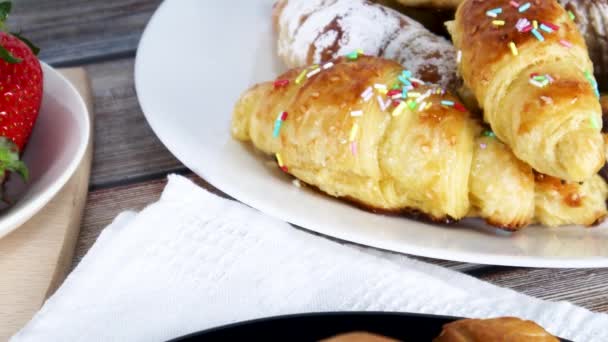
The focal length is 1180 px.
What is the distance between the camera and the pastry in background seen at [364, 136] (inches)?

15.9

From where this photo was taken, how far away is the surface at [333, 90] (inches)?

16.3

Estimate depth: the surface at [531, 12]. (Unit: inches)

16.1

